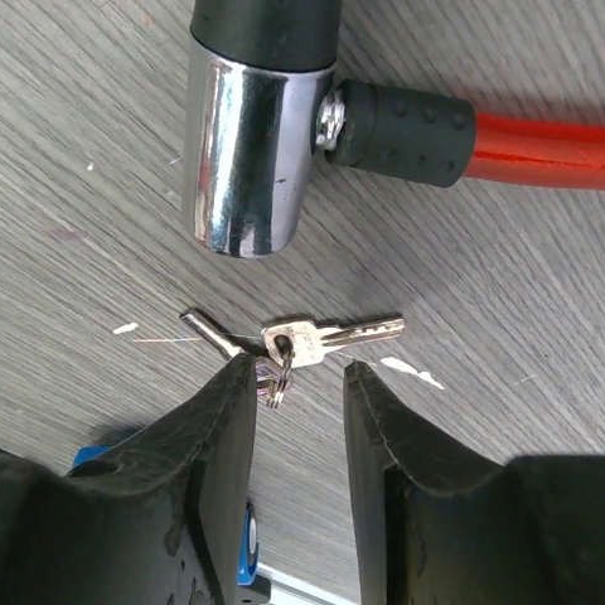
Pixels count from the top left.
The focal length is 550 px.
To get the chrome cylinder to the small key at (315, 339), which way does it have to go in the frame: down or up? Down
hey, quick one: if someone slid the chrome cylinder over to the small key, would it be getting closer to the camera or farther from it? Farther
